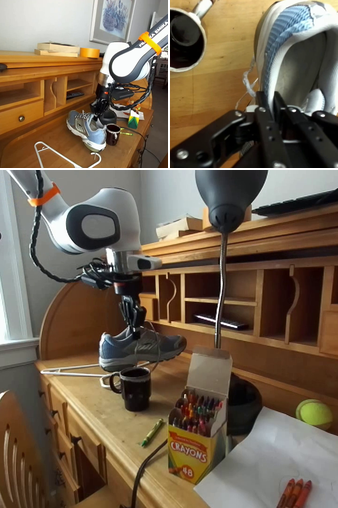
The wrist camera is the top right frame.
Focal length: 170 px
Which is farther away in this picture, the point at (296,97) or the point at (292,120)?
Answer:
The point at (296,97).
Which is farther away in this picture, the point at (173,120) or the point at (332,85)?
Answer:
The point at (173,120).
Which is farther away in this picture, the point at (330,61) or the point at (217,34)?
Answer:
The point at (217,34).
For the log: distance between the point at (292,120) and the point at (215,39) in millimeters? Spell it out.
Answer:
Two hundred eleven millimetres.
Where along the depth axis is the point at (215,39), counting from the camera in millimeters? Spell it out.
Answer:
Two hundred eighty millimetres.
